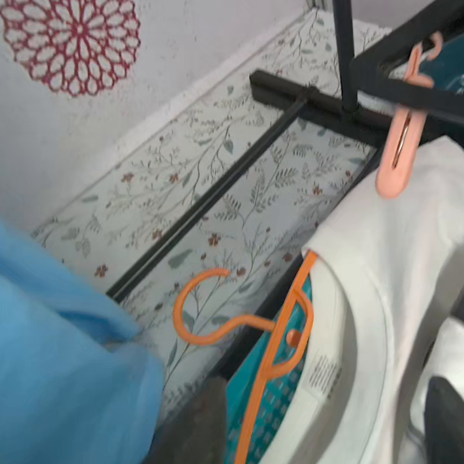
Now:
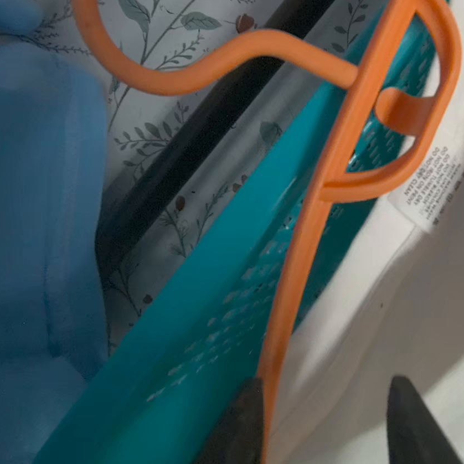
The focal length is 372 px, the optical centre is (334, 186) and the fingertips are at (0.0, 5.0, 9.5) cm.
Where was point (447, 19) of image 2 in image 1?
[308, 300]
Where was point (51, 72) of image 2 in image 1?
[140, 357]
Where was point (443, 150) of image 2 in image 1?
[324, 357]
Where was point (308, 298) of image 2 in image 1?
[257, 445]
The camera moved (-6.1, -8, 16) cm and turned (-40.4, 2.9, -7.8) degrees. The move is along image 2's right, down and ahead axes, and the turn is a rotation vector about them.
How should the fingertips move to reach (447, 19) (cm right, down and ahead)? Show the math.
Match in image 1: (308, 300)
Lens distortion: small
Without the rotation = (308, 300) rotated by (40.4, -2.9, 7.8) degrees = (290, 19)
Disparity in x = 290 - 447 = -157 px
Pixels from centre = 290 - 334 = -44 px
Depth = (focal length * move right - pixels from centre * move ahead) / disparity = (372 * (-6.1) - (-44) * 16) / (-157) = (-2269.2 - (-704)) / (-157) = -1565.2 / (-157) = 10.0 cm
Right of the camera ≈ 3.0 cm
Down from the camera ≈ -4.2 cm
From the fingertips = (right, down, depth) - fingertips = (3.0, -4.2, 10.0) - (0.0, 5.0, 9.5) = (3.0, -9.2, 0.5) cm
Between the fingers? no
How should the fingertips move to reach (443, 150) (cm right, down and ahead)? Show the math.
Match in image 1: (324, 357)
Lens distortion: small
Without the rotation = (324, 357) rotated by (40.4, -2.9, 7.8) degrees = (301, 78)
Disparity in x = 301 - 443 = -142 px
Pixels from centre = 301 - 334 = -33 px
Depth = (focal length * move right - pixels from centre * move ahead) / disparity = (372 * (-6.1) - (-33) * 16) / (-142) = (-2269.2 - (-528)) / (-142) = -1741.2 / (-142) = 12.3 cm
Right of the camera = (x - centre x) * depth / focal length = (443 - 334) * 12.3 / 372 = 3.6 cm
Down from the camera = (y - centre y) * depth / focal length = (150 - 186) * 12.3 / 372 = -1.2 cm
From the fingertips = (right, down, depth) - fingertips = (3.6, -1.2, 12.3) - (0.0, 5.0, 9.5) = (3.6, -6.2, 2.8) cm
Between the fingers? no
